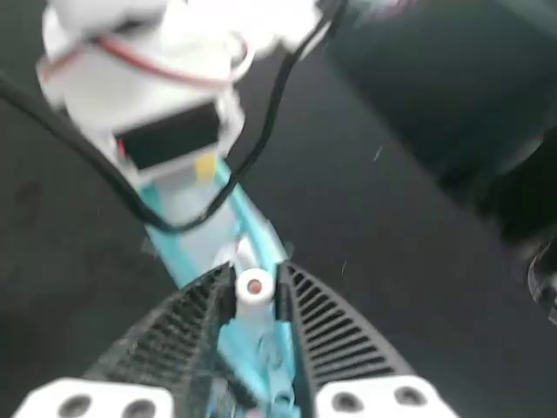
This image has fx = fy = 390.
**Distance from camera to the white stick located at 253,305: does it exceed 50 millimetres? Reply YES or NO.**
YES

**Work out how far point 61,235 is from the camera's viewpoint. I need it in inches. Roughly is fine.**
about 12 inches

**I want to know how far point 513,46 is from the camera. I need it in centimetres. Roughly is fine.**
about 60 centimetres

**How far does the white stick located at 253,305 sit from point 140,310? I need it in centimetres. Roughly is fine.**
about 20 centimetres

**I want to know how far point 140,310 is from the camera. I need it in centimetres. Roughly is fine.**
about 30 centimetres

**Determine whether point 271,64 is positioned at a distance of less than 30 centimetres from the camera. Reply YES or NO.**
NO

